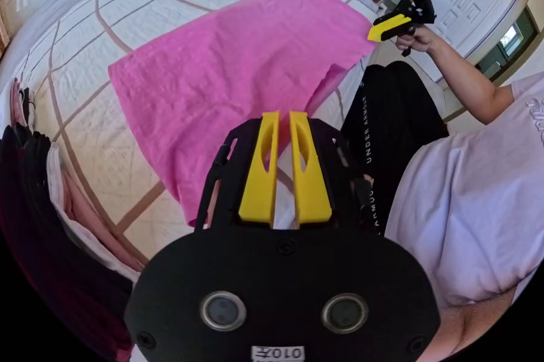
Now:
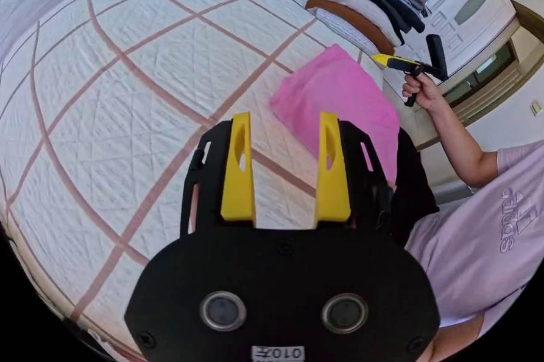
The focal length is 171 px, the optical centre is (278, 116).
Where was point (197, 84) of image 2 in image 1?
[211, 0]
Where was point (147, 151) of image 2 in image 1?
[176, 21]
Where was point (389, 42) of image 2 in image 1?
out of view
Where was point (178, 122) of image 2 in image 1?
[197, 11]
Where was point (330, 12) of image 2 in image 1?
out of view
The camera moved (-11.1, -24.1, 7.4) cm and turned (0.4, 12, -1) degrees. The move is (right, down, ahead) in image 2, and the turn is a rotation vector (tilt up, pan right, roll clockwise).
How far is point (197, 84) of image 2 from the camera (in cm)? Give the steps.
Same point in image 1: (211, 0)
Lens distortion: too large to triangulate
Depth by eye ≈ 23.2 cm
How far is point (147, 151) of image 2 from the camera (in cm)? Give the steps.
Same point in image 1: (176, 21)
Lens distortion: too large to triangulate
Depth by eye ≈ 16.4 cm
